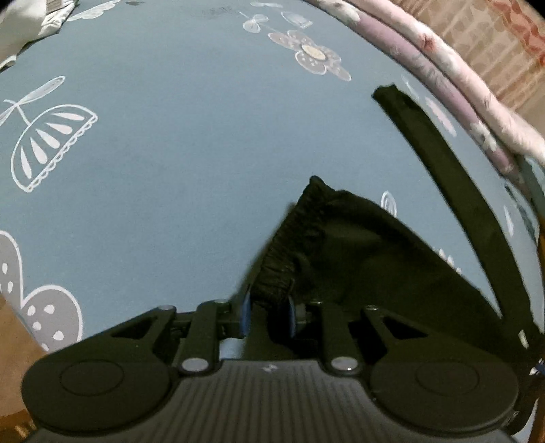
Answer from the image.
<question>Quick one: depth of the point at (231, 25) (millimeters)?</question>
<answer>approximately 349 mm</answer>
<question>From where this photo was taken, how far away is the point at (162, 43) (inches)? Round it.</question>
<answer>approximately 10 in</answer>
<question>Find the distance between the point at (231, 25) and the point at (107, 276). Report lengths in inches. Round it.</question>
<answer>approximately 18 in</answer>
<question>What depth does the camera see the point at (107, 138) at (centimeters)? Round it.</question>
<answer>approximately 18 cm</answer>
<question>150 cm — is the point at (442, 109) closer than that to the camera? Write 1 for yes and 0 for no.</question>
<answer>1</answer>
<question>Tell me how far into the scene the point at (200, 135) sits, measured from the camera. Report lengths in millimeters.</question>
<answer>approximately 217 mm</answer>
